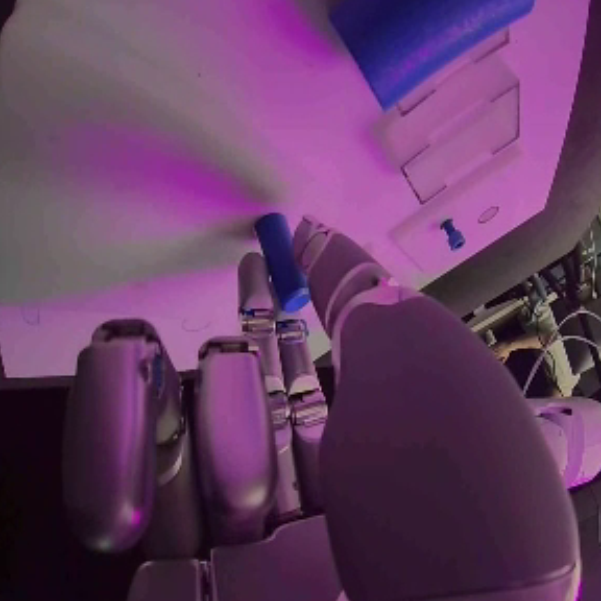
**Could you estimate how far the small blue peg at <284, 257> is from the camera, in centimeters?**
Looks like 13.2 cm.

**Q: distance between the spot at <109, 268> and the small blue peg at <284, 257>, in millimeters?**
I get 95 mm.

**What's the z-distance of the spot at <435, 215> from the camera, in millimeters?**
Close to 195 mm.

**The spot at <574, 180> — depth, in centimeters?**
About 22.0 cm from the camera.

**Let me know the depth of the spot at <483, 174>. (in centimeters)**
That's 16.7 cm.

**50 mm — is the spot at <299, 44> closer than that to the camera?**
No

